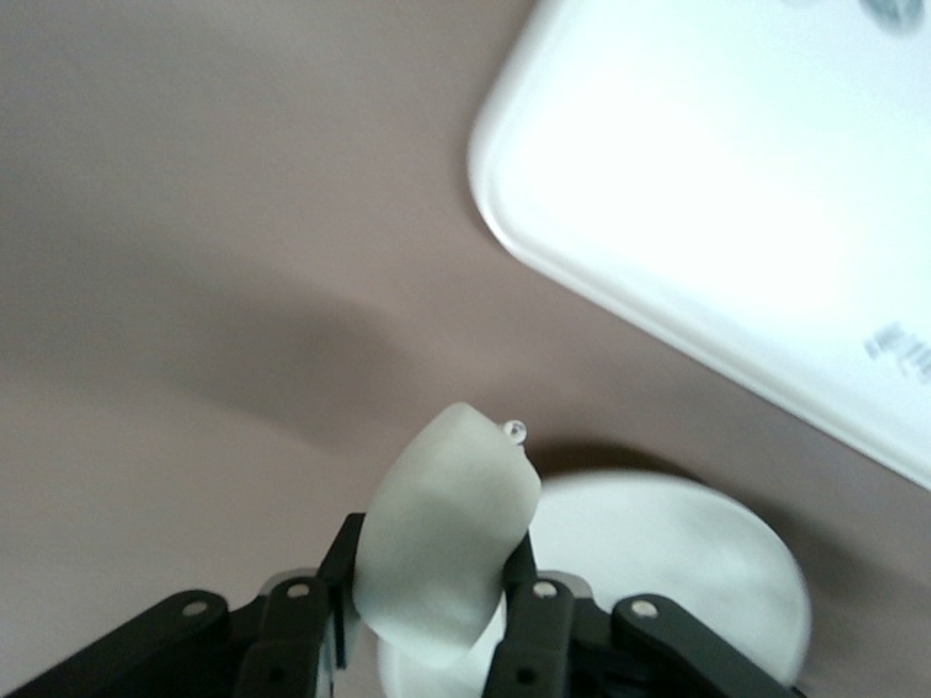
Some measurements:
1. Could you tell me whether the bun would fit into a gap 0.68in wide?
no
2. Please determine how far apart the plate seen at (697,567) and the tray seen at (728,204) are.
roughly 6.5in
3. From the camera's point of view, which is nearer: the tray or the plate?
the tray
4. I need the length of the bun.
roughly 2.2in
